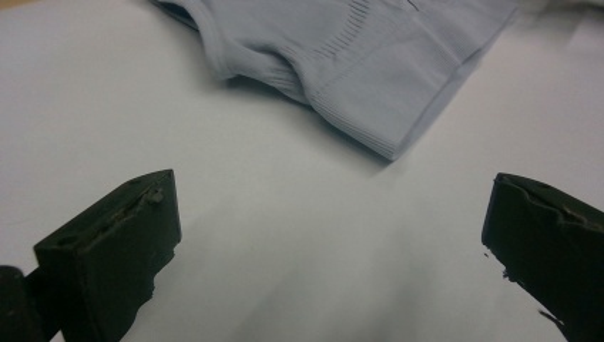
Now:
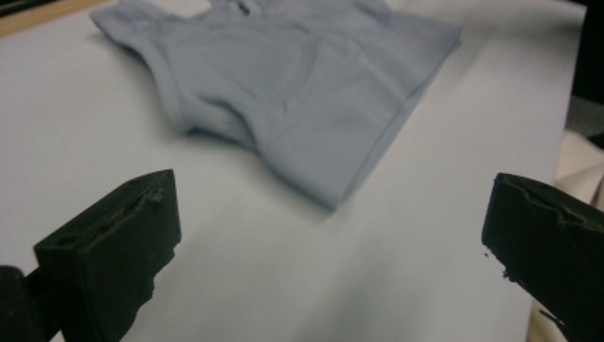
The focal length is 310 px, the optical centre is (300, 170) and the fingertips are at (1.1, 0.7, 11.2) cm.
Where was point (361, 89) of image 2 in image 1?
[414, 48]
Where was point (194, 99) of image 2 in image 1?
[239, 44]
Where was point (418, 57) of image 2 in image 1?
[475, 22]
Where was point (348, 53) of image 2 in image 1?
[401, 11]
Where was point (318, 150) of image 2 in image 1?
[371, 100]
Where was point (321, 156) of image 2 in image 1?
[374, 107]
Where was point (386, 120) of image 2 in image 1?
[441, 82]
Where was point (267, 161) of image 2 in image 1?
[315, 108]
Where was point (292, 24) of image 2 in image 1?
out of view
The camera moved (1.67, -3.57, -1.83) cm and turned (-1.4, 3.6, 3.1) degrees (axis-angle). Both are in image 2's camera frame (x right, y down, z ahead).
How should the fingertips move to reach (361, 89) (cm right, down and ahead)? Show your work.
Match in image 1: (414, 48)
Lens distortion: small
Corrected for the turn = (414, 48) rotated by (1.4, -3.6, -3.1) degrees = (387, 36)
Disparity in y = 36 - 89 = -53 px
Pixels from centre = 36 - 170 = -134 px
Depth = (focal length * move down - pixels from centre * move ahead) / disparity = (310 * (-3.57) - (-134) * (-1.83)) / (-53) = (-1106.7 - 245.22) / (-53) = -1351.92 / (-53) = 25.5 cm
Right of the camera = (x - centre x) * depth / focal length = (361 - 300) * 25.5 / 310 = 5.0 cm
Down from the camera = (y - centre y) * depth / focal length = (89 - 170) * 25.5 / 310 = -6.7 cm
From the fingertips = (right, down, depth) - fingertips = (5.0, -6.7, 25.5) - (1.1, 0.7, 11.2) = (3.9, -7.4, 14.3) cm
Between the fingers? no
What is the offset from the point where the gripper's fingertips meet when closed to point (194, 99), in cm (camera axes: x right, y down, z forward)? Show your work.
Match in image 1: (239, 44)
Lens distortion: small
Corrected for the turn = (239, 44) rotated by (1.4, -3.6, -3.1) degrees = (211, 37)
Disparity in y = 37 - 99 = -62 px
Pixels from centre = 37 - 170 = -133 px
Depth = (focal length * move down - pixels from centre * move ahead) / disparity = (310 * (-3.57) - (-133) * (-1.83)) / (-62) = (-1106.7 - 243.39) / (-62) = -1350.09 / (-62) = 21.8 cm
Right of the camera = (x - centre x) * depth / focal length = (194 - 300) * 21.8 / 310 = -7.5 cm
Down from the camera = (y - centre y) * depth / focal length = (99 - 170) * 21.8 / 310 = -5.0 cm
From the fingertips = (right, down, depth) - fingertips = (-7.5, -5.0, 21.8) - (1.1, 0.7, 11.2) = (-8.6, -5.7, 10.6) cm
Between the fingers? no
